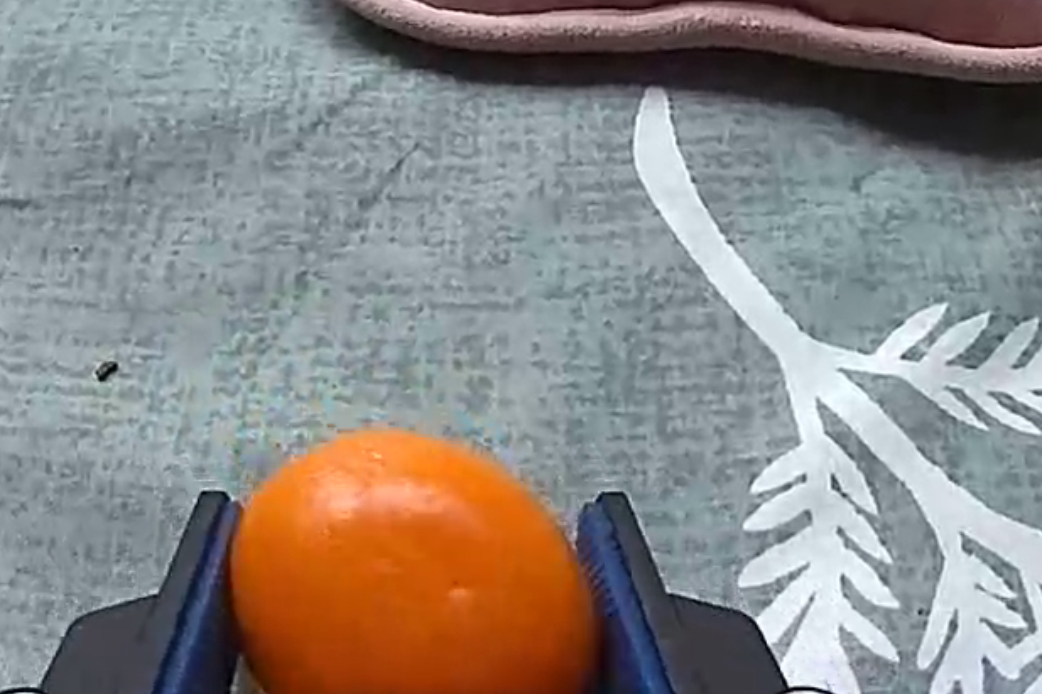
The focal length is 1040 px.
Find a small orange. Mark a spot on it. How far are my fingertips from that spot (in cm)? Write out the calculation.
Where the fingertips would meet: pixel (413, 551), depth ≈ 12.9 cm
Small orange: pixel (419, 639), depth ≈ 9.4 cm
Ahead = object depth - fingertip depth = 9.4 - 12.9 = -3.5 cm
Right of the fingertips ≈ 0.0 cm
Down from the fingertips ≈ -0.1 cm
Straight-line distance = √(ahead² + right² + down²) = √((-3.5)² + 0.0² + (-0.1)²) = 3.5 cm
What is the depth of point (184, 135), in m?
0.18
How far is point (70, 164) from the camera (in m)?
0.18
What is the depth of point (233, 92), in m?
0.18
